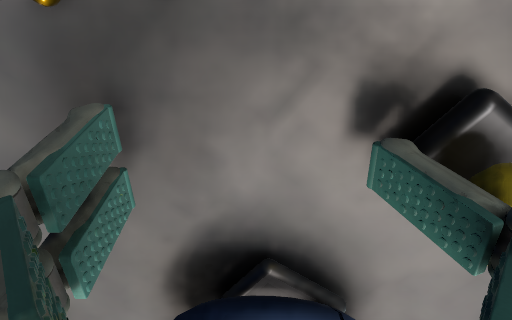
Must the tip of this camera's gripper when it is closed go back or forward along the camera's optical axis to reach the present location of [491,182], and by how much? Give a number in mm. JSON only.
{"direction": "back", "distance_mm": 24}

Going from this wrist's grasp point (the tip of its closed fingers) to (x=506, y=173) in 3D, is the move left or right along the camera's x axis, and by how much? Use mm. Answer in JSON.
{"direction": "right", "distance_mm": 73}

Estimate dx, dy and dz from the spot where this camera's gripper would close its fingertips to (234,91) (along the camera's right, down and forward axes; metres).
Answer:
(-0.010, -0.028, 0.007)

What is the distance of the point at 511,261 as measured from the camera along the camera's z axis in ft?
0.253

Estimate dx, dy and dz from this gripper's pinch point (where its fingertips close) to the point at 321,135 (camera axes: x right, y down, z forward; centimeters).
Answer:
(2.5, -1.1, 1.6)

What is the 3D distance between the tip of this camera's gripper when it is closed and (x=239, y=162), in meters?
0.027

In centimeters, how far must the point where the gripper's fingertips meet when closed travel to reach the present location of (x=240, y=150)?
2.4

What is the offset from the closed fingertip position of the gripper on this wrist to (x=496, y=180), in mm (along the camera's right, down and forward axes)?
(70, 5, -24)

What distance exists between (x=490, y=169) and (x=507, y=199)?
0.012m

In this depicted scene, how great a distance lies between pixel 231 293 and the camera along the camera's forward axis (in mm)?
190

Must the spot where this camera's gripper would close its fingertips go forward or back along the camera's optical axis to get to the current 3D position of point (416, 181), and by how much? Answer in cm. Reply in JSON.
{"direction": "back", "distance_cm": 2.3}

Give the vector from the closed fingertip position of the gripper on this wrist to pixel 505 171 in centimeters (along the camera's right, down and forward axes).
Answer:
(7.3, 0.2, -2.4)

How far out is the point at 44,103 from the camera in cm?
14.7

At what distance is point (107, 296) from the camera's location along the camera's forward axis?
0.217 meters

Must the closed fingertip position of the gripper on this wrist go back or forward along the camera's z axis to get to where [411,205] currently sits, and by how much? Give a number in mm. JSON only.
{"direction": "back", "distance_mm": 19}

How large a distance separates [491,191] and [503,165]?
0.037ft

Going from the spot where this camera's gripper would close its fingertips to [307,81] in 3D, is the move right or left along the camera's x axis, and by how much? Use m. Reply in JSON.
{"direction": "right", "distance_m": 0.018}

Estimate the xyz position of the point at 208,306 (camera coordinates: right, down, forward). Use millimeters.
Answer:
(-22, 67, 166)

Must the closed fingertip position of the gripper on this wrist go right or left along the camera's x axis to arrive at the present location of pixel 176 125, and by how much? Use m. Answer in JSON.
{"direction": "left", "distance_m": 0.034}
